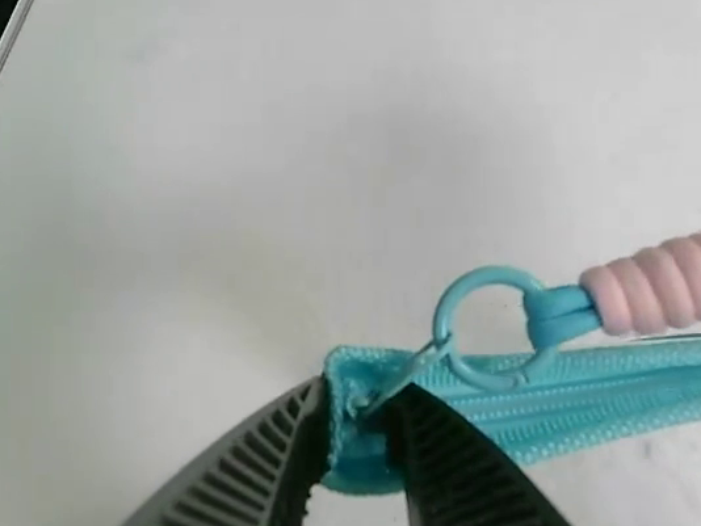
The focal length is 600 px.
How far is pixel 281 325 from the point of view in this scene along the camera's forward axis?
0.292 m

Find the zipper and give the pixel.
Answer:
(591, 394)

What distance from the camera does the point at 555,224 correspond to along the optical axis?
0.932 feet

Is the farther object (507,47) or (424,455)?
(507,47)

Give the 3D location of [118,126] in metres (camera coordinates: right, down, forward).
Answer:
(-0.113, -0.066, 0.292)

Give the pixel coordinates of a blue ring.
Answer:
(485, 328)

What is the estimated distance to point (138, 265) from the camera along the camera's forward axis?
293mm

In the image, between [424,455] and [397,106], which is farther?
[397,106]

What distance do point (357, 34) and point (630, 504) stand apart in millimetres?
260

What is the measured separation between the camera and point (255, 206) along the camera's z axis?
290 millimetres

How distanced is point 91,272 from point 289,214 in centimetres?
10.1

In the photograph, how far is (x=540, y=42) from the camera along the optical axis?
0.281 meters

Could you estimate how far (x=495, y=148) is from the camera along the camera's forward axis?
0.931 ft

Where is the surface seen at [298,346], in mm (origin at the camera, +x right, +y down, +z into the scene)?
(-25, 41, 292)

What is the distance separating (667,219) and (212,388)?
0.762ft

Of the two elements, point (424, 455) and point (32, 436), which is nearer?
point (424, 455)

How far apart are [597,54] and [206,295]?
218 mm

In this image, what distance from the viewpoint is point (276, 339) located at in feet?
0.958

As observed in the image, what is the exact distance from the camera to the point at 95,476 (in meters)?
0.298
